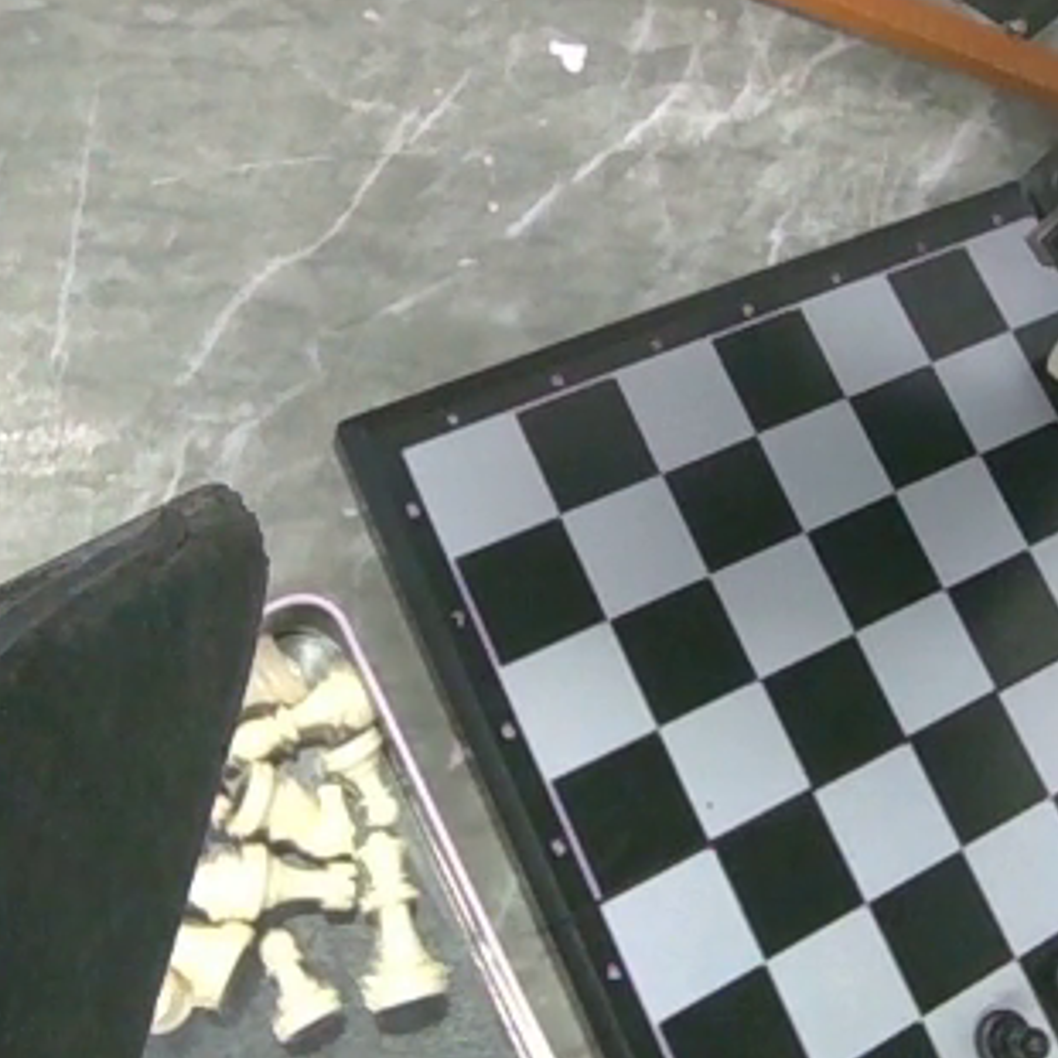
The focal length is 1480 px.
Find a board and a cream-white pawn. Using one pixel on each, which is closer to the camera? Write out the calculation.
Board: at (749, 520), depth ≈ 41.9 cm
Cream-white pawn: at (407, 974), depth ≈ 35.8 cm
Comparison: 35.8 < 41.9
Answer: cream-white pawn
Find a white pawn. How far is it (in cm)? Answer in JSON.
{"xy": [305, 1001], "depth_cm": 34.5}
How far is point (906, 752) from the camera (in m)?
0.407
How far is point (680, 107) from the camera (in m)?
0.483
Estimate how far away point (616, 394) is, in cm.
42.2
